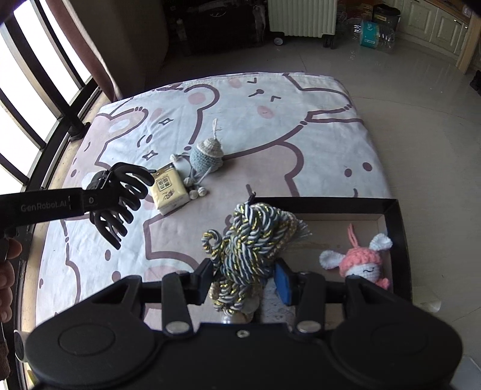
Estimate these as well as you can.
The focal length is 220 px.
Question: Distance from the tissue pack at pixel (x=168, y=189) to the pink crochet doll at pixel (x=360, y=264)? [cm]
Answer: 29.7 centimeters.

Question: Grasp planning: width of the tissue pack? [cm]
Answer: 5.8 centimeters.

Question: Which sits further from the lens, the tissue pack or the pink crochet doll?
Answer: The tissue pack.

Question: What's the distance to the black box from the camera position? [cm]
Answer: 23.6 centimeters.

